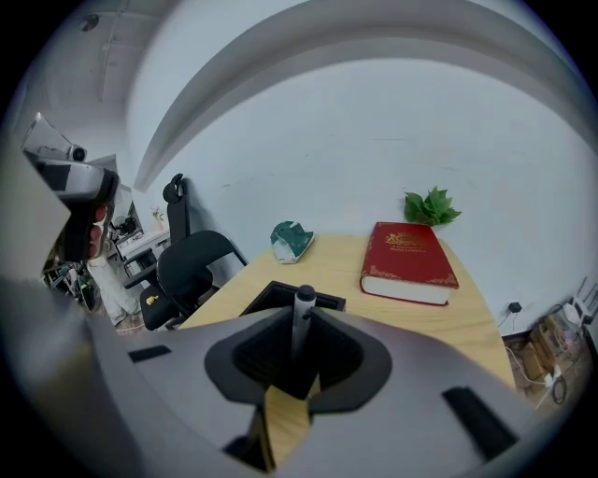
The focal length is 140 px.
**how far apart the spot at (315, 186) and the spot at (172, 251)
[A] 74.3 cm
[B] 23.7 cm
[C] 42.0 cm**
A

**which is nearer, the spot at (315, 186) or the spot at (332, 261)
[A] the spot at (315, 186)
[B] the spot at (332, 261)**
B

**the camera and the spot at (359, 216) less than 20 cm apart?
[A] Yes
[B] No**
B

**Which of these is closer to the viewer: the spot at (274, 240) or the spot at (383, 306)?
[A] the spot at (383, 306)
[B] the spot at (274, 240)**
A

